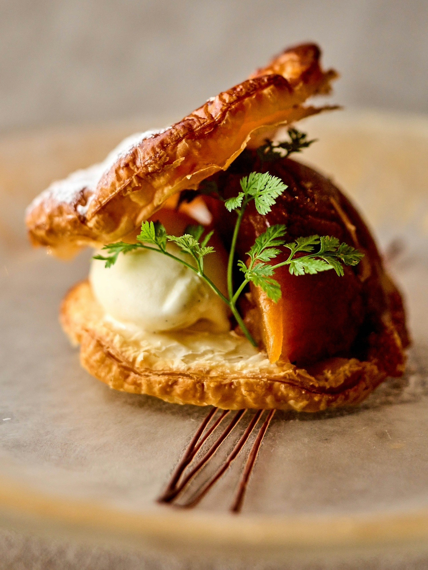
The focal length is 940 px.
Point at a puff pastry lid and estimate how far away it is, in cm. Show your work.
Location: (174, 155)
Opposite edges: (32, 242), (334, 71)
Span in the image = sqrt((334 - 32)**2 + (242 - 71)**2) = 347 px
Actual span ~ 8.7 cm
Depth = focal length * actual span / span in the image = 940 * 8.7 / 347 = 23.6 cm
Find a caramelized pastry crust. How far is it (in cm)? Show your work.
Location: (206, 367)
Opposite edges: (69, 338), (364, 397)
Span in the image = sqrt((364 - 69)**2 + (397 - 338)**2) = 301 px
Actual span ~ 7.7 cm
Depth = focal length * actual span / span in the image = 940 * 7.7 / 301 = 24.0 cm
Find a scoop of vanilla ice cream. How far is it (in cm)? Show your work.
Location: (160, 291)
Opposite edges: (91, 281), (225, 304)
Span in the image = sqrt((225 - 91)**2 + (304 - 281)**2) = 136 px
Actual span ~ 3.7 cm
Depth = focal length * actual span / span in the image = 940 * 3.7 / 136 = 25.6 cm
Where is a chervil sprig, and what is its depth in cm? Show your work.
Location: (256, 252)
Opposite edges: (96, 257), (356, 250)
Span in the image = sqrt((356 - 96)**2 + (257 - 250)**2) = 260 px
Actual span ~ 6.5 cm
Depth = focal length * actual span / span in the image = 940 * 6.5 / 260 = 23.5 cm
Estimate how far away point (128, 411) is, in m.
0.24
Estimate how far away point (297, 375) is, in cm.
23.7
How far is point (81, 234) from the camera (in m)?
0.25
